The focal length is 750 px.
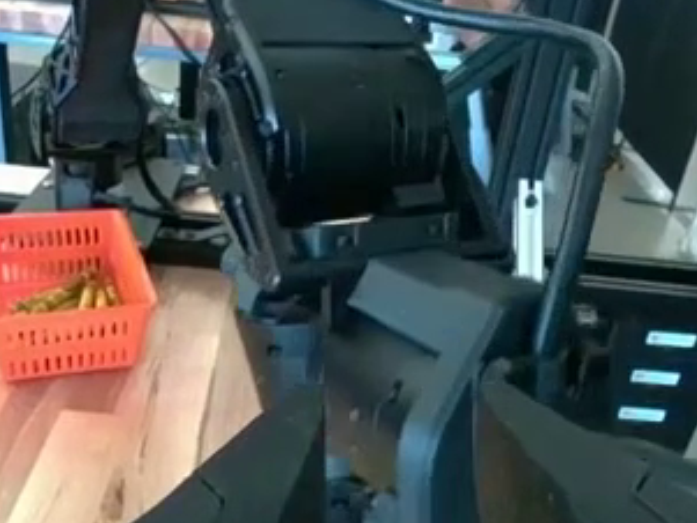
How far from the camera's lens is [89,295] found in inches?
21.95

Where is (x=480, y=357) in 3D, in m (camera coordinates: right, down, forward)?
(0.030, 0.022, 0.173)

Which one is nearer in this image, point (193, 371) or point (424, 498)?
point (424, 498)

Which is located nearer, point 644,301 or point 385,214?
point 385,214

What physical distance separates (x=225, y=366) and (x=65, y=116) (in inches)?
8.91

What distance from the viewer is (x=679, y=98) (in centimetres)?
348.5

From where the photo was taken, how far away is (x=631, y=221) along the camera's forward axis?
3.250 metres

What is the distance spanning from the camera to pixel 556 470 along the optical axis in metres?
0.075

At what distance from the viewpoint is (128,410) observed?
47.6 cm

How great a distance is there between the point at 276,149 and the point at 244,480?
0.161m

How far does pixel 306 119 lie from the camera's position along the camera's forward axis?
224 millimetres

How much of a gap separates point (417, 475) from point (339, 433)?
0.129 ft

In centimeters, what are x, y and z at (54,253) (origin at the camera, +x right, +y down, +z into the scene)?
(-23.0, -0.6, 58.1)

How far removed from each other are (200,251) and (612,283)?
36.7 cm

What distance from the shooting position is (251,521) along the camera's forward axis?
63mm

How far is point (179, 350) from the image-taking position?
54.0 cm

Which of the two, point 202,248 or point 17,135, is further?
point 17,135

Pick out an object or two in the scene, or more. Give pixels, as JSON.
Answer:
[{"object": "orange basket", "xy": [61, 297]}]
